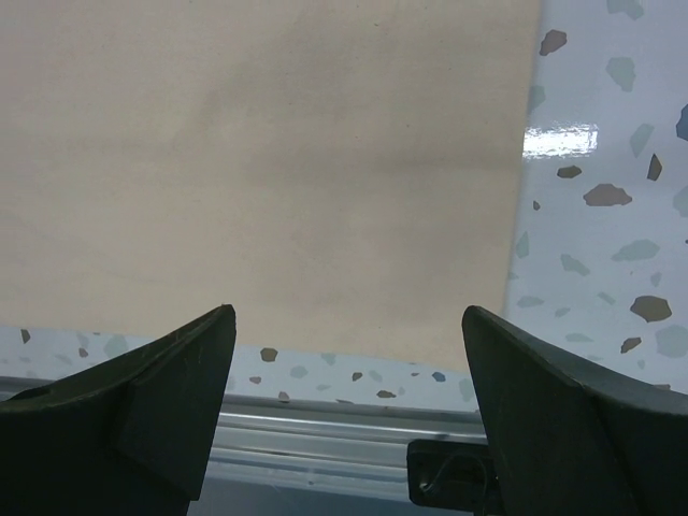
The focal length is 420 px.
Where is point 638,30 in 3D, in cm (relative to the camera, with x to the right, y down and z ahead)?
(11.4, -9.3, 16.7)

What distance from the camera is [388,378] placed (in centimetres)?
29.0

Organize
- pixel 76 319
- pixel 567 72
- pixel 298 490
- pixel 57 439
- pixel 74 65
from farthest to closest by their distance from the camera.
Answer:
pixel 298 490 → pixel 76 319 → pixel 74 65 → pixel 567 72 → pixel 57 439

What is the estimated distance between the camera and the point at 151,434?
0.088 meters

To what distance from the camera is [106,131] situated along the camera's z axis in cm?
22.9

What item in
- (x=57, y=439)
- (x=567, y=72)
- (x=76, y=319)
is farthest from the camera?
(x=76, y=319)

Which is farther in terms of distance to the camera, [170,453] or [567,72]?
[567,72]

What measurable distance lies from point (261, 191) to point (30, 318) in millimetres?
237

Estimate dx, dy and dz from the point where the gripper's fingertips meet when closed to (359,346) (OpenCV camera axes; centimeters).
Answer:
(0.6, 3.6, 12.7)

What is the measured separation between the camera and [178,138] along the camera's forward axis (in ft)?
0.732

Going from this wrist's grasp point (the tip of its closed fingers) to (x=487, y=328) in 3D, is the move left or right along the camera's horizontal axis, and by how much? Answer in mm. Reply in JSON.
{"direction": "right", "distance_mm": 41}

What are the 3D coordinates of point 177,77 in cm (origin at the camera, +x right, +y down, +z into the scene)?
(-8.6, -9.2, 20.7)

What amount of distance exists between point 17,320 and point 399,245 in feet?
1.019

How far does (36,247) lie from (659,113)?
0.366m

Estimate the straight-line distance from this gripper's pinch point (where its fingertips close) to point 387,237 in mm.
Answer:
91

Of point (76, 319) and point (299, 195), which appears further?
point (76, 319)

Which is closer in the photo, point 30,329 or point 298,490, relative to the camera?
point 30,329

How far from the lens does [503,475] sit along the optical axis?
0.111 m

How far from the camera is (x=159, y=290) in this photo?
0.283 m

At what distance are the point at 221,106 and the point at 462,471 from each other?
0.292 metres

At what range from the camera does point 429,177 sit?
0.690 ft

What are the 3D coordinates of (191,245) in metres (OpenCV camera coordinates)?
(-0.098, -0.012, 0.259)

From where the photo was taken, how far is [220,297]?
276 mm

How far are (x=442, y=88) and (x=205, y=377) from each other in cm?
15.4

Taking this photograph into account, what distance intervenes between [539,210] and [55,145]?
0.881ft

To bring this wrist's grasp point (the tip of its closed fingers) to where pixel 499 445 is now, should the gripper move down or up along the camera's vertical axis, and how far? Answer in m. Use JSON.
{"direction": "down", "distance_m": 0.031}

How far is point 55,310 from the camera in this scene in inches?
12.39
